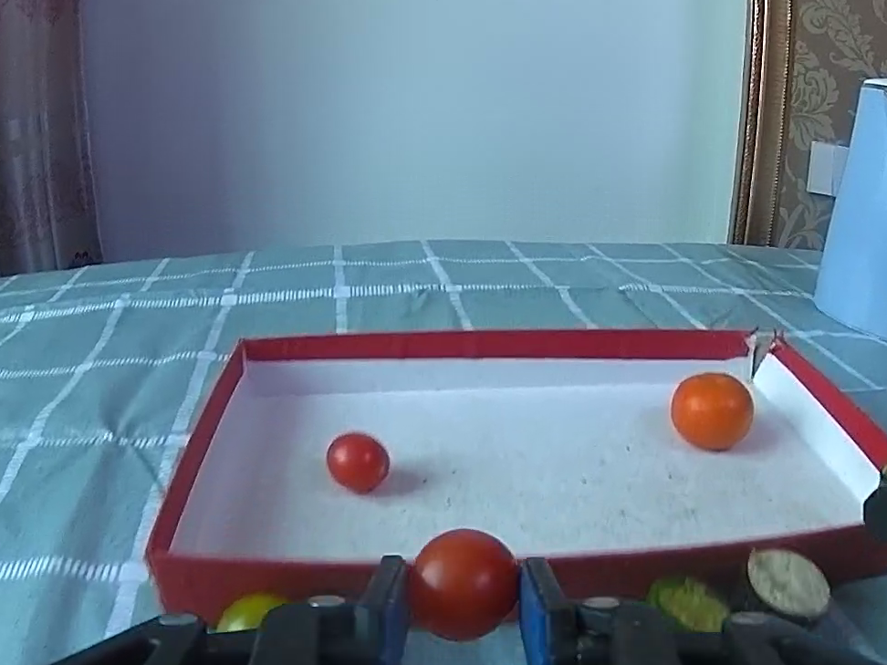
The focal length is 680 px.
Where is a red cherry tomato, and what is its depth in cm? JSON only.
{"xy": [357, 457], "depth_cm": 28.2}
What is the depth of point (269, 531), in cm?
26.6
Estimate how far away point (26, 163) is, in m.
0.99
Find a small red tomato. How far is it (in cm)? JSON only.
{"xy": [464, 576], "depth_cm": 13.7}
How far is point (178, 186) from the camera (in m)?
1.17
